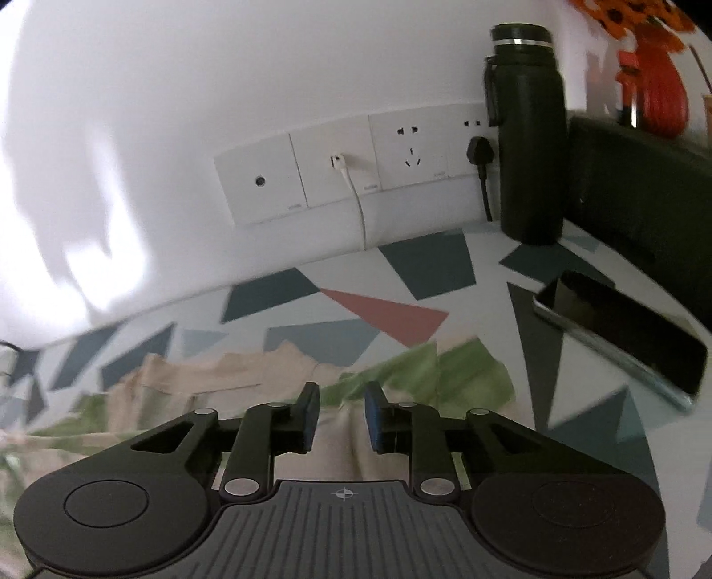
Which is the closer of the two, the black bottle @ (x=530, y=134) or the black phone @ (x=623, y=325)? the black phone
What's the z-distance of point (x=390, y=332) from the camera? roughly 10.8in
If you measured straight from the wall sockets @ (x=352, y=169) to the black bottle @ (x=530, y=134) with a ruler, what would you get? roughly 8.1in
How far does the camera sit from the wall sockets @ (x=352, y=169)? roughly 13.9in
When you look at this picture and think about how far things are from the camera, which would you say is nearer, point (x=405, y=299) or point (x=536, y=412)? point (x=536, y=412)
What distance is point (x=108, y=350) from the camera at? roughly 13.4in
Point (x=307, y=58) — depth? roughly 11.0in
